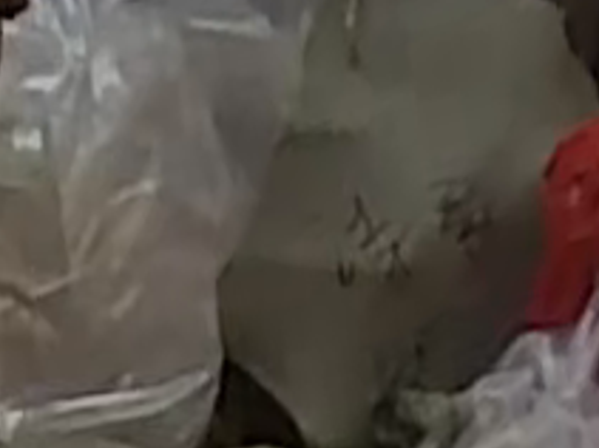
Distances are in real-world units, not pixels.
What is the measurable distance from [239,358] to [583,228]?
253 millimetres

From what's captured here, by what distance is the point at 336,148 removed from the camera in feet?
4.820

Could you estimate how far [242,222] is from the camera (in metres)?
1.336

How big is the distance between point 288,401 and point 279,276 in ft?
0.329

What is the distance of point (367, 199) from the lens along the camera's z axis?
4.768ft

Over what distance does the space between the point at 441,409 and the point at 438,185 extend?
217 mm

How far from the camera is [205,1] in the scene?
1.327m

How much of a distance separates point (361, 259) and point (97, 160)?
11.53 inches

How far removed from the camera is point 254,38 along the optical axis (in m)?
1.376

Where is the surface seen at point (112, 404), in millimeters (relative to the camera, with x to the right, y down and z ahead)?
(-110, 106, 1184)

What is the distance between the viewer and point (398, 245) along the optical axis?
57.02 inches

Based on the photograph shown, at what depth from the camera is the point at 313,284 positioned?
140.6 cm

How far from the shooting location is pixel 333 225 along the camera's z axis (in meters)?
1.430

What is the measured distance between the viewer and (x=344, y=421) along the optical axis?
4.813 feet

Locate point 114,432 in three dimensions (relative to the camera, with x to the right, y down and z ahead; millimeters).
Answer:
(-108, 123, 1183)

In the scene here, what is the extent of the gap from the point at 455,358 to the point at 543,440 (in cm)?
23.0

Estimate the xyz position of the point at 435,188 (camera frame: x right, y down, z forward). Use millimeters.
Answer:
(101, -26, 1483)
